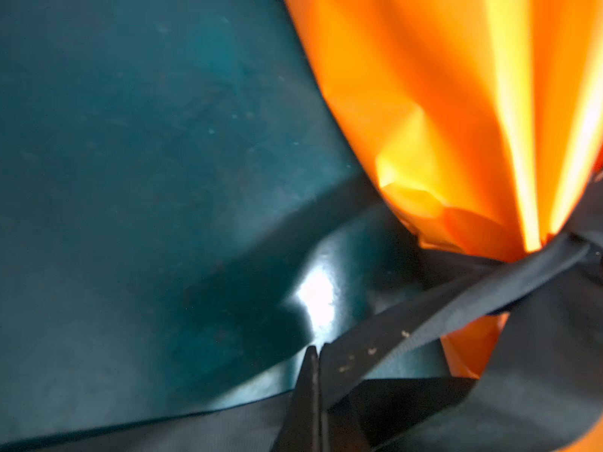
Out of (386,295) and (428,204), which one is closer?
(428,204)

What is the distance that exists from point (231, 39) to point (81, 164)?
54mm

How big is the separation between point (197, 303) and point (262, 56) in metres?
0.079

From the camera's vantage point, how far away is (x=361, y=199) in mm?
101

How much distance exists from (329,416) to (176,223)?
0.221 ft

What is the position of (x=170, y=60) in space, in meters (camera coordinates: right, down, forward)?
(-0.037, -0.045, 0.074)

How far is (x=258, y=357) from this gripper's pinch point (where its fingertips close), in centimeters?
2.3

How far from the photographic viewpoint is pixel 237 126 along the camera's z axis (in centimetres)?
8.3

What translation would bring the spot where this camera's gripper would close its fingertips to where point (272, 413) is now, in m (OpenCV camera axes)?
(-0.017, 0.021, 0.009)

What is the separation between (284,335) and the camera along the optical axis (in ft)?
0.333

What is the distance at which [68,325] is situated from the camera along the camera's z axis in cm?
7.9

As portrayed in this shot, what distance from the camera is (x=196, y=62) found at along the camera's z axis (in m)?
0.076

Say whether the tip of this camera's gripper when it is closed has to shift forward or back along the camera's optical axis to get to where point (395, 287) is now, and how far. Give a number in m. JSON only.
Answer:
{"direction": "forward", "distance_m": 0.020}

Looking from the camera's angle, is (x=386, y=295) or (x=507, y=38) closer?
(x=507, y=38)

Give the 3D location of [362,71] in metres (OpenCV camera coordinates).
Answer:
(0.019, -0.044, 0.075)

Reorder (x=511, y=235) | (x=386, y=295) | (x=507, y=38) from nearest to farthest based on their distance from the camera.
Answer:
(x=507, y=38) < (x=511, y=235) < (x=386, y=295)

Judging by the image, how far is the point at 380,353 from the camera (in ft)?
0.250

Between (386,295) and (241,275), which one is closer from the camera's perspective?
(241,275)

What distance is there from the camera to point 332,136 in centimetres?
9.3

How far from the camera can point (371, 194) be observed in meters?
0.102

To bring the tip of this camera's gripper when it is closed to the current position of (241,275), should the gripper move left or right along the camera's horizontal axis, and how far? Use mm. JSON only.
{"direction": "left", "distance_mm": 27}

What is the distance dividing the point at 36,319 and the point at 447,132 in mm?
129

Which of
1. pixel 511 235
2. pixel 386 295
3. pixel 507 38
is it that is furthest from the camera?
pixel 386 295

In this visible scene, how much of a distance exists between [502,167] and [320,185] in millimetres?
57

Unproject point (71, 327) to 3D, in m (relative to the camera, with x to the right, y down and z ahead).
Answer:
(-0.067, 0.028, 0.080)

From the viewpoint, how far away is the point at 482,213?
8.0cm

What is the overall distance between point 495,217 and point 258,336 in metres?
0.092
